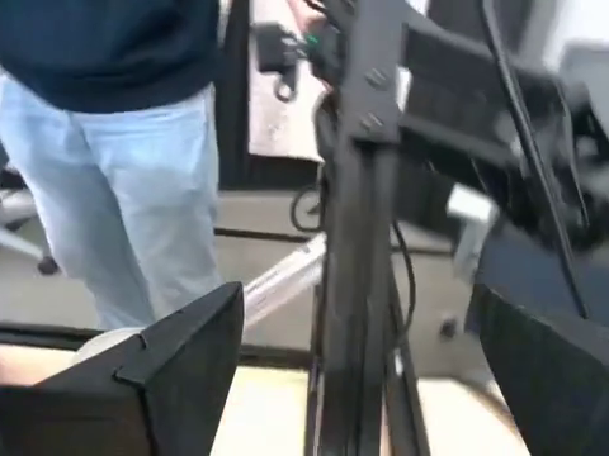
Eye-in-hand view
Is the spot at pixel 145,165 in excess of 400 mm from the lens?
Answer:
Yes.
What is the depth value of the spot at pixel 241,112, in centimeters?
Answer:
215.4 cm.
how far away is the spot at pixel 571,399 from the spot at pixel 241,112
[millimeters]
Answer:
2210 mm.
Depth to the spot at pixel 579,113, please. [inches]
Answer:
10.5 in.
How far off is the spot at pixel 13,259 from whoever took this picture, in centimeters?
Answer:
183.0 cm.
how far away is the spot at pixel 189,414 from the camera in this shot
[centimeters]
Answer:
7.4 cm.
